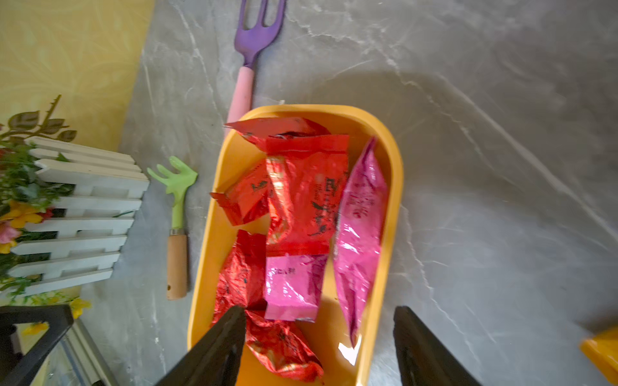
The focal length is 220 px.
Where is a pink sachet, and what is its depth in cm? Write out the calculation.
Pixel: (365, 192)
Edge pixels: (347, 323), (372, 138)
Size in the image = sqrt((372 - 347)**2 + (323 - 138)**2) = 187 px
True size ~ 11.9 cm
Distance = focal length * true size / size in the image = 220 * 11.9 / 187 = 14.0 cm
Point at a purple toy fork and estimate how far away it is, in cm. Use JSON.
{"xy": [254, 39], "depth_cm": 28.2}
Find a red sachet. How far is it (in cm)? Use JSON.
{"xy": [243, 201], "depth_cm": 17.5}
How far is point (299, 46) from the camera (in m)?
0.256
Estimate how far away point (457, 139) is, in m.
0.176
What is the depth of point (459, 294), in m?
0.166
